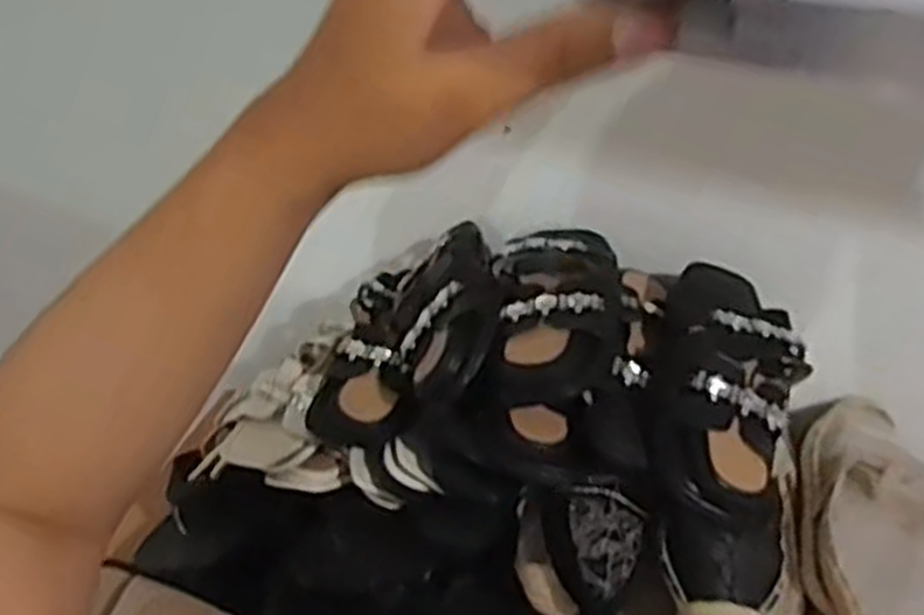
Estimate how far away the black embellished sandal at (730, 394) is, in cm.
75.1
